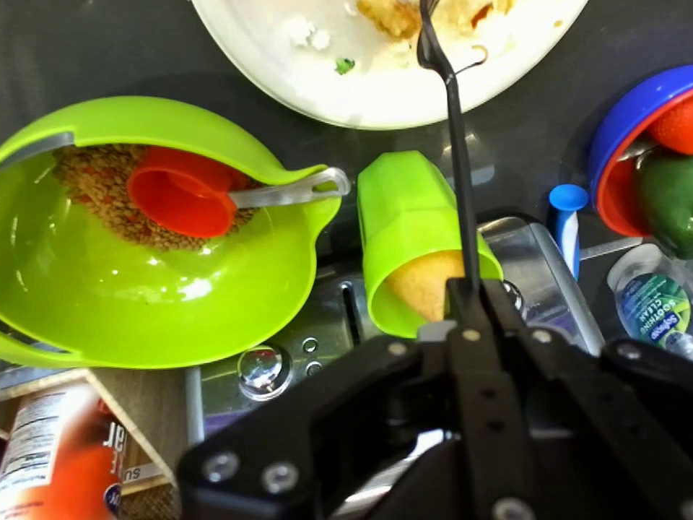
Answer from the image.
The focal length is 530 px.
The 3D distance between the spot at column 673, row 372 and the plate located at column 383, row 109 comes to 25.1 centimetres.
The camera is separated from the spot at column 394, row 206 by 33.0 centimetres.
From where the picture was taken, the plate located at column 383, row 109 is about 32.6 centimetres away.
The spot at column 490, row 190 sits 41.5 centimetres from the camera.
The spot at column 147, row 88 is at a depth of 31.6 centimetres.
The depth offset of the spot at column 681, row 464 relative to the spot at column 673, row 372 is -3.4 centimetres.
